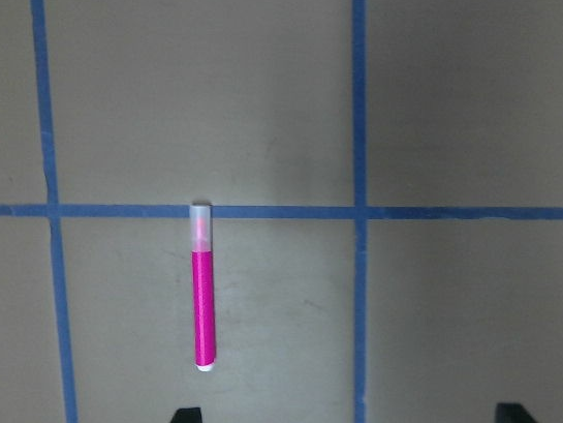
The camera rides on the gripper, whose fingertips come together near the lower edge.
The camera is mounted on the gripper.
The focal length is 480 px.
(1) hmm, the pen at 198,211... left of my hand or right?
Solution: Left
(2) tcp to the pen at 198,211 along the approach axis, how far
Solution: Around 8.7 in
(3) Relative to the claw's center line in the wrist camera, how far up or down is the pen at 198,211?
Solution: Up by 2.3 in
